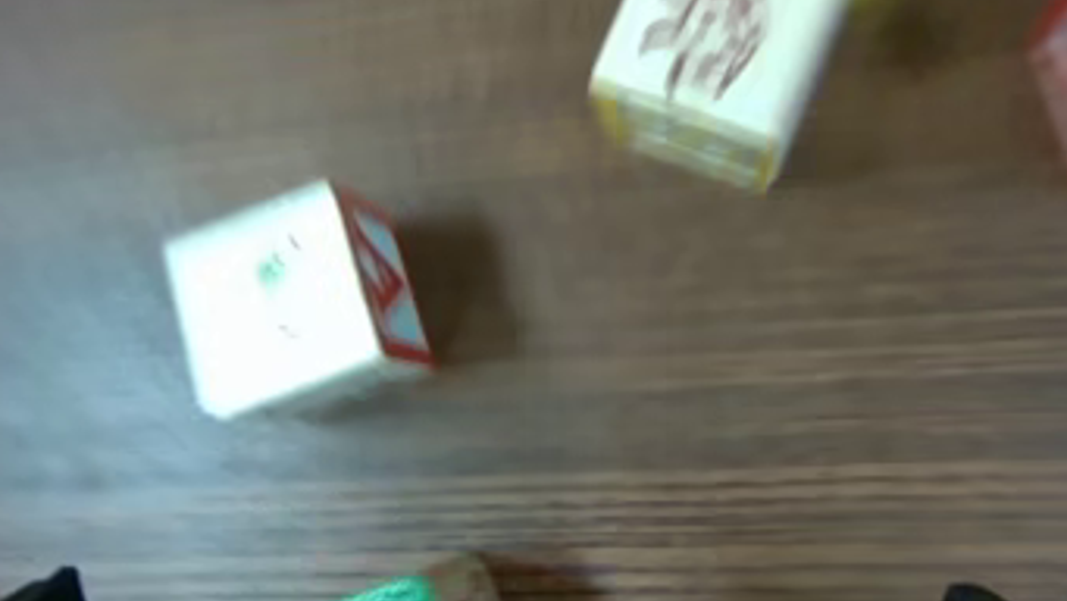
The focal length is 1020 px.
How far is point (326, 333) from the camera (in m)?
0.155
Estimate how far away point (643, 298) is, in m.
0.175
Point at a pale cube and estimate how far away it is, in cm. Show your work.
Pixel: (714, 54)
Edges: (621, 7), (817, 79)
Size in the image = sqrt((817 - 621)^2 + (79 - 7)^2) = 209 px
Actual size: about 3.1 cm
Depth = focal length * actual size / size in the image = 1020 * 3.1 / 209 = 15.1 cm
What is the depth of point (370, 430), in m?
0.183
